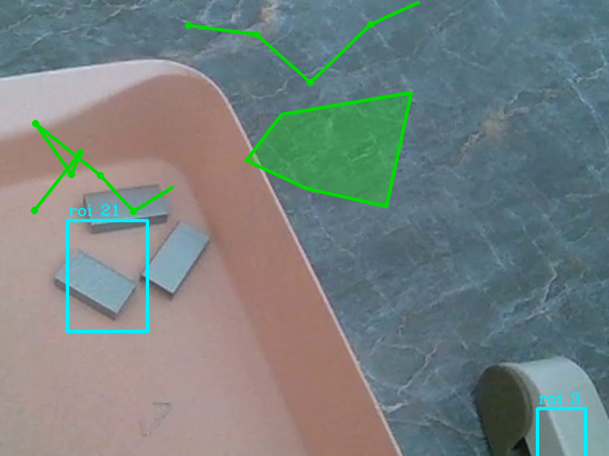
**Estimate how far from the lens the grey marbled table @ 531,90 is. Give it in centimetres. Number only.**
32.0

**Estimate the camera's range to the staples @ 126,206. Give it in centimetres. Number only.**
21.4

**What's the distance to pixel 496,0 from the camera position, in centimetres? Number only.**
34.7

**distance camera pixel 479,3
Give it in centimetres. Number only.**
34.0

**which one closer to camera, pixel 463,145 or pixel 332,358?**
pixel 332,358

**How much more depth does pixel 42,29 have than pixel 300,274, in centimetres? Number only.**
6.7

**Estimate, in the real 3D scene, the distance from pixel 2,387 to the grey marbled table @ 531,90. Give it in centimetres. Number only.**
26.8

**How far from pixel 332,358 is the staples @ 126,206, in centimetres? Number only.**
9.0

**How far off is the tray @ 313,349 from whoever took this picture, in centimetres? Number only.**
18.4

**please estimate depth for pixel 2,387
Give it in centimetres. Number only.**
17.8

